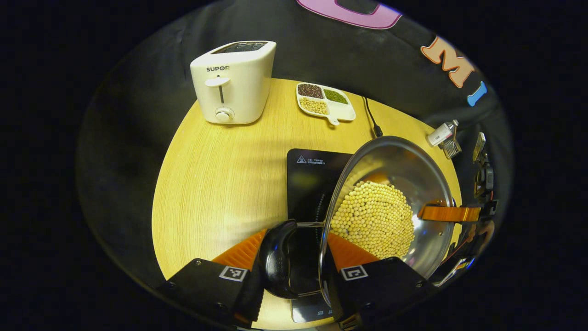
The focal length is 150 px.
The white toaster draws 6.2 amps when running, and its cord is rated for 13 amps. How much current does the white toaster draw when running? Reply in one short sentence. The white toaster draws 6.2 amps when running.
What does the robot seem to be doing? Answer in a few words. Handling a pan of beans
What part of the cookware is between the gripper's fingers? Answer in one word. Handle
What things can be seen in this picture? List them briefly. Toaster, divided dish, metal pan, pale beads or beans, black cooktop, table
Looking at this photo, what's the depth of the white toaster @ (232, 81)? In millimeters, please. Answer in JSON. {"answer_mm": 163}
